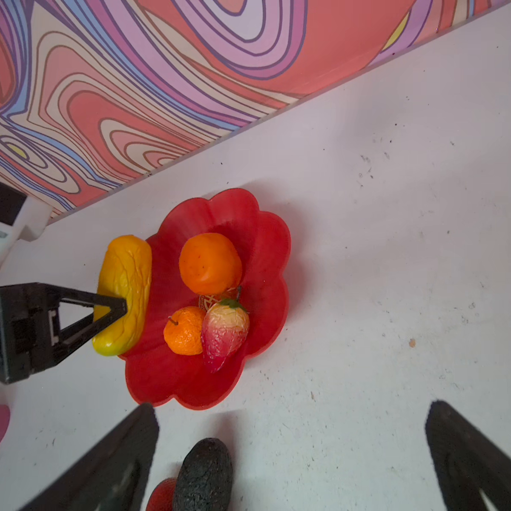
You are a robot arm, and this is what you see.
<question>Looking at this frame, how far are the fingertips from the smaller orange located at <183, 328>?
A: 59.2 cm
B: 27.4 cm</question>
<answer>B: 27.4 cm</answer>
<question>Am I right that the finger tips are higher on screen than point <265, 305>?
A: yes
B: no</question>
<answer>B: no</answer>
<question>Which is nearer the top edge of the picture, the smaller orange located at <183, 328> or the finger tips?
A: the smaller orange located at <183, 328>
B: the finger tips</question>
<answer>A: the smaller orange located at <183, 328></answer>
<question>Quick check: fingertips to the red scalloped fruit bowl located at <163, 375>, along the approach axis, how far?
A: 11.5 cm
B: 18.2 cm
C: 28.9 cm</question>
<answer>B: 18.2 cm</answer>
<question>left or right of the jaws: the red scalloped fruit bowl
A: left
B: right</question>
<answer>A: left</answer>
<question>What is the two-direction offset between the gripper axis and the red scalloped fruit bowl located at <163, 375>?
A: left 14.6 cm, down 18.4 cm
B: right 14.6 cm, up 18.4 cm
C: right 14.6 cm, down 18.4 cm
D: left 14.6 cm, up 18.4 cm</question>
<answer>A: left 14.6 cm, down 18.4 cm</answer>
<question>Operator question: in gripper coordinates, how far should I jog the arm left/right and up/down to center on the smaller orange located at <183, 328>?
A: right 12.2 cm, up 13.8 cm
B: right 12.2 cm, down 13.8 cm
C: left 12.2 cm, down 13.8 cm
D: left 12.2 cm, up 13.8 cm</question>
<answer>C: left 12.2 cm, down 13.8 cm</answer>
